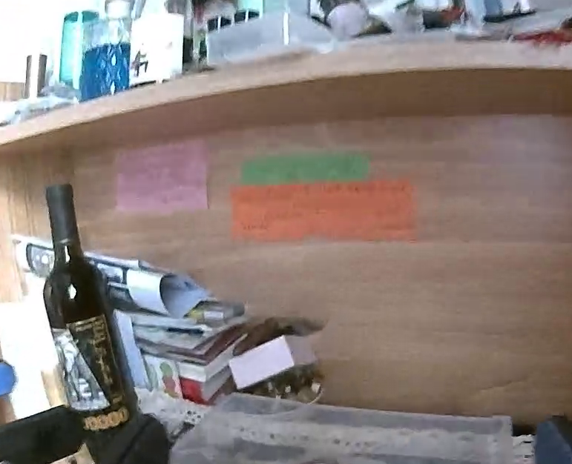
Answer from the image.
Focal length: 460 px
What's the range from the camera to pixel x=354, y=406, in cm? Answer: 50.1 cm.
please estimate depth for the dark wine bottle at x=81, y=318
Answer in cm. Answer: 39.5 cm.
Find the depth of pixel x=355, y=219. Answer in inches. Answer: 18.7 in.
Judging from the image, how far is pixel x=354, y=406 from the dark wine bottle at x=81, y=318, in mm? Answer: 319 mm.
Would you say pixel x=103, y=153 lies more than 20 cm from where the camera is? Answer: Yes.
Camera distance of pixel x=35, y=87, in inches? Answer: 15.7 in.
